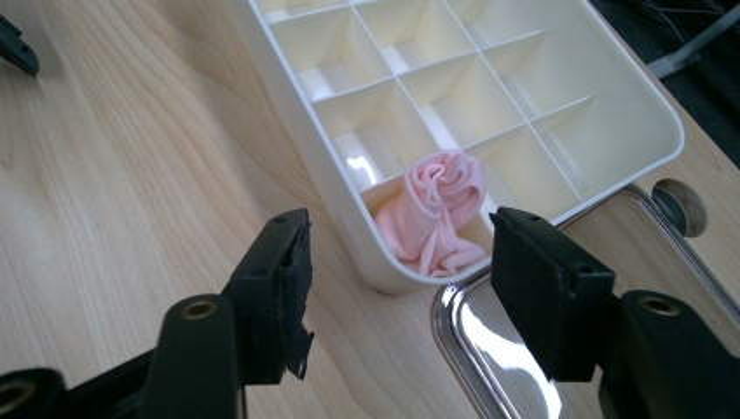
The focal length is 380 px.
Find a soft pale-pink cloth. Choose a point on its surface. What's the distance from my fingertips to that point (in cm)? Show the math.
Where the fingertips would meet: pixel (399, 231), depth ~ 11.2 cm
Soft pale-pink cloth: pixel (419, 219), depth ~ 18.6 cm
Ahead = object depth - fingertip depth = 18.6 - 11.2 = 7.4 cm
Right of the fingertips ~ 1.6 cm
Down from the fingertips ~ -0.2 cm
Straight-line distance = sqrt(ahead**2 + right**2 + down**2) = sqrt(7.4**2 + 1.6**2 + (-0.2)**2) = 7.6 cm
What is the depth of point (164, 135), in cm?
23.3
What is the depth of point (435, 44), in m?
0.279
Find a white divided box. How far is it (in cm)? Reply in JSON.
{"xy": [482, 96], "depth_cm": 25.7}
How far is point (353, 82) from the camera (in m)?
0.272
